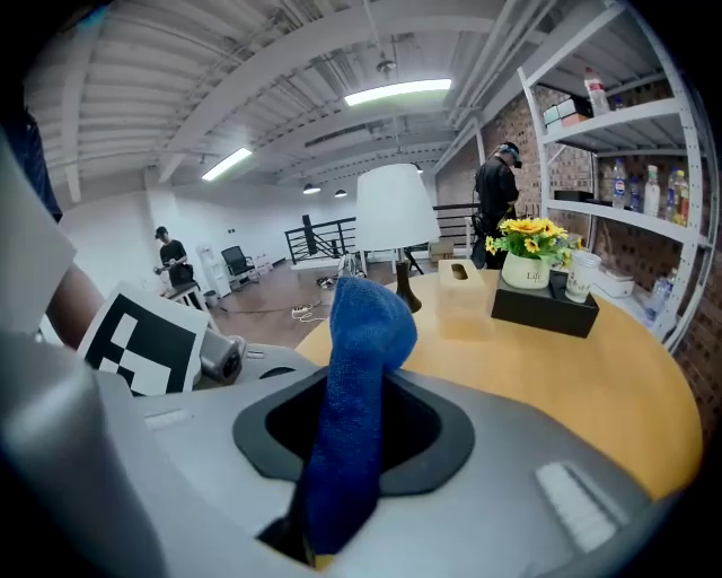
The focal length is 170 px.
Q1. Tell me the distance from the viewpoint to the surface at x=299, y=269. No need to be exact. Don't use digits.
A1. One hundred forty-eight inches

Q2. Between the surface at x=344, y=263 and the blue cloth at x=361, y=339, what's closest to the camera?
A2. The blue cloth at x=361, y=339

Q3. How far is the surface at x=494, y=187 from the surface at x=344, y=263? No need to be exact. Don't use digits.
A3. Eighty-four inches

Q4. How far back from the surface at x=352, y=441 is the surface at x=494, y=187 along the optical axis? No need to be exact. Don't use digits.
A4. Thirty-seven inches

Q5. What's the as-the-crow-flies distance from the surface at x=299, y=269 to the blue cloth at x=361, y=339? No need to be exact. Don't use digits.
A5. One hundred fifty-four inches

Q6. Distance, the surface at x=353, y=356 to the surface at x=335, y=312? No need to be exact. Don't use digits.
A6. One inch

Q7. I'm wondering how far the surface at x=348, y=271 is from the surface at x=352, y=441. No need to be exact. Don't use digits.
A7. One hundred two inches

